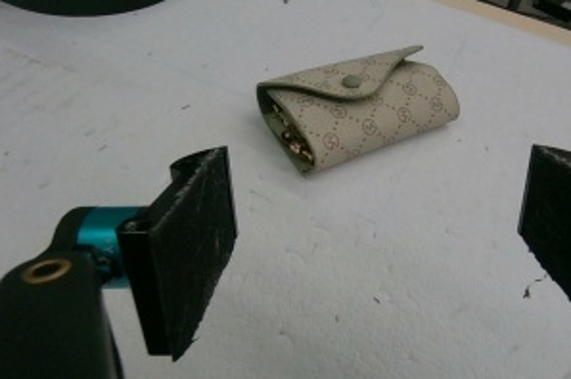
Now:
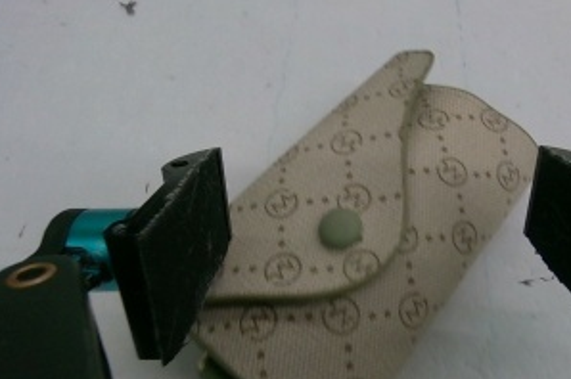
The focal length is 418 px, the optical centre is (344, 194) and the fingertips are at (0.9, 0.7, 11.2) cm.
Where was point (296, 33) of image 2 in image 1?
[366, 36]
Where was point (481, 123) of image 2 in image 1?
[432, 79]
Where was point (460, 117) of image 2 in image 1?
[423, 73]
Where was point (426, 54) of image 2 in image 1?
[418, 46]
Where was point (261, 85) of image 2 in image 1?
[338, 50]
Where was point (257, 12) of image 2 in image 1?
[350, 22]
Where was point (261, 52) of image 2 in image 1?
[344, 38]
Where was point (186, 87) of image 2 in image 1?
[301, 41]
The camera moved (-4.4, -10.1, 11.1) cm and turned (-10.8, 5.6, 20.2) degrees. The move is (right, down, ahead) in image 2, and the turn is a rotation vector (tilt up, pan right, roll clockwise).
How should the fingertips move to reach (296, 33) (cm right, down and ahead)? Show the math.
Match in image 1: (366, 36)
Lens distortion: small
Without the rotation = (366, 36) rotated by (10.8, -5.6, -20.2) degrees = (249, -52)
Disparity in y = -52 - 33 = -85 px
Pixels from centre = -52 - 194 = -246 px
Depth = (focal length * move down - pixels from centre * move ahead) / disparity = (418 * (-10.1) - (-246) * 11.1) / (-85) = (-4221.8 - (-2730.6)) / (-85) = -1491.2 / (-85) = 17.5 cm
Right of the camera = (x - centre x) * depth / focal length = (296 - 344) * 17.5 / 418 = -2.0 cm
Down from the camera = (y - centre y) * depth / focal length = (33 - 194) * 17.5 / 418 = -6.7 cm
From the fingertips = (right, down, depth) - fingertips = (-2.0, -6.7, 17.5) - (0.9, 0.7, 11.2) = (-2.9, -7.4, 6.3) cm
Would closing now pinch that exact spot? no
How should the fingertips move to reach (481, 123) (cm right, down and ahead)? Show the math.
Match in image 1: (432, 79)
Lens distortion: small
Without the rotation = (432, 79) rotated by (10.8, -5.6, -20.2) degrees = (334, -27)
Disparity in y = -27 - 123 = -150 px
Pixels from centre = -27 - 194 = -221 px
Depth = (focal length * move down - pixels from centre * move ahead) / disparity = (418 * (-10.1) - (-221) * 11.1) / (-150) = (-4221.8 - (-2453.1)) / (-150) = -1768.7 / (-150) = 11.8 cm
Right of the camera = (x - centre x) * depth / focal length = (481 - 344) * 11.8 / 418 = 3.9 cm
Down from the camera = (y - centre y) * depth / focal length = (123 - 194) * 11.8 / 418 = -2.0 cm
From the fingertips = (right, down, depth) - fingertips = (3.9, -2.0, 11.8) - (0.9, 0.7, 11.2) = (3.0, -2.7, 0.6) cm
Would closing now pinch that exact spot? no
